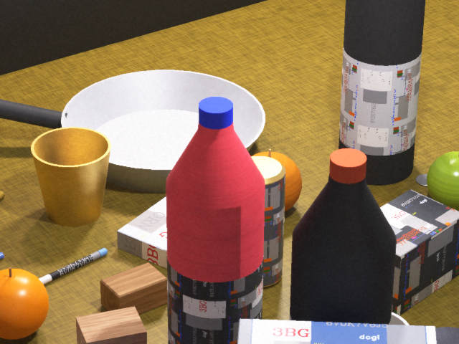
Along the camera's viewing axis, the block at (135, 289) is 1.7 meters out.
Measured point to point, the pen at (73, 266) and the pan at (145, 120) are 0.3 meters apart.
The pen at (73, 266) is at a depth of 1.8 meters.
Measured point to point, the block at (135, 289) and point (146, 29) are 0.6 meters apart.
